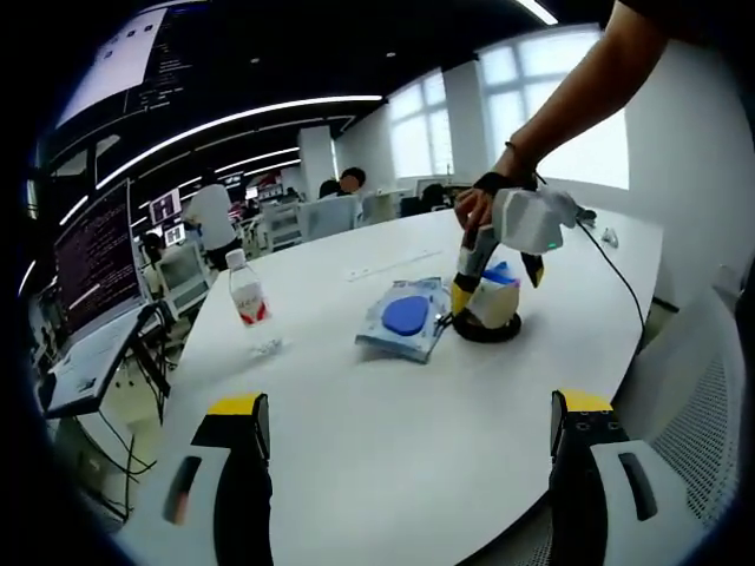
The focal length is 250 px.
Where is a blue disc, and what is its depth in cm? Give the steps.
Location: (405, 315)
Opposite edges: (382, 316), (426, 316)
Span in pixels = 426 - 382 = 44 px
Real span ≈ 7.3 cm
Distance from the camera = focal length · real span / span in pixels = 250 · 7.3 / 44 = 41.5 cm
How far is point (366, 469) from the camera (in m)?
0.193
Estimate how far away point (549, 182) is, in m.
2.063
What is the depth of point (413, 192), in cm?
337.3
